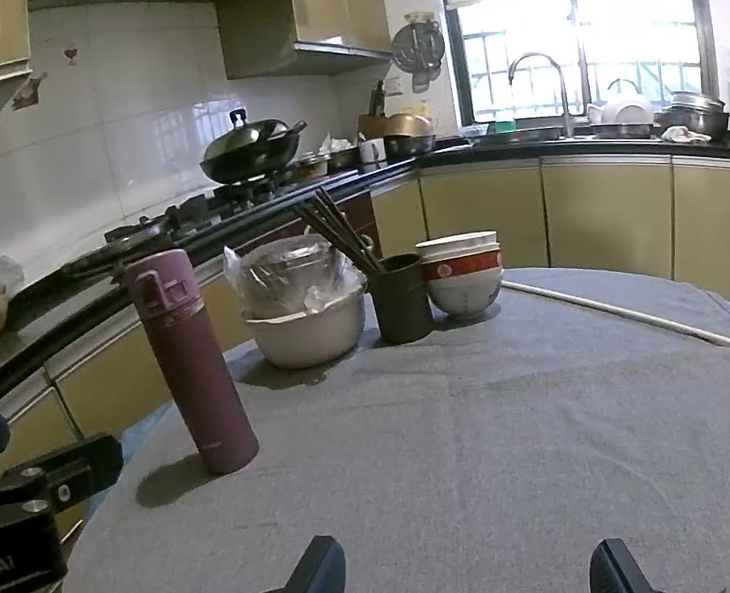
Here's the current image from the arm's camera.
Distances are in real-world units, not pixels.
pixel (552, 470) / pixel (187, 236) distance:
78.4cm
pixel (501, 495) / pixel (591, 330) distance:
31.1cm
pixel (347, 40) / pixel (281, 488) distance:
184.5cm
